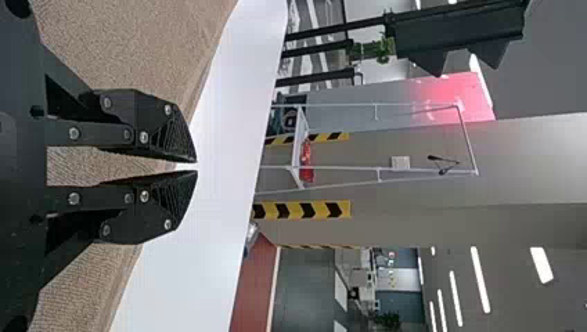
Query: Find the depth of the point at (273, 316). No need to be exact. Answer in a sentence.
Result: It's roughly 2.9 m from the lens.
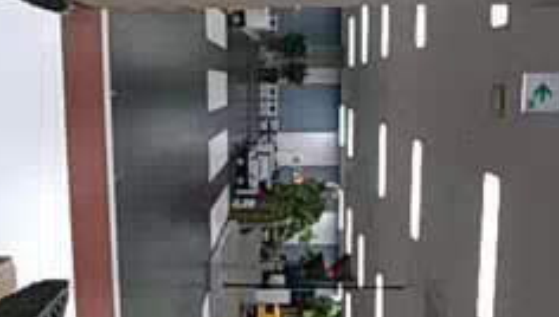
Query: Find the depth of the point at (555, 225). No need to be exact. Answer in a sentence.
Result: It's roughly 3.2 m from the lens.
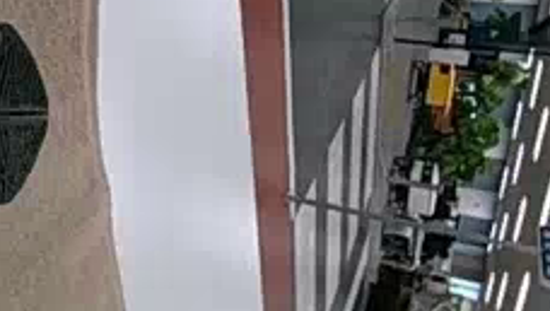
Query: Find the depth of the point at (411, 85). No need to be exact. Answer in a sentence.
Result: It's roughly 9.4 m from the lens.
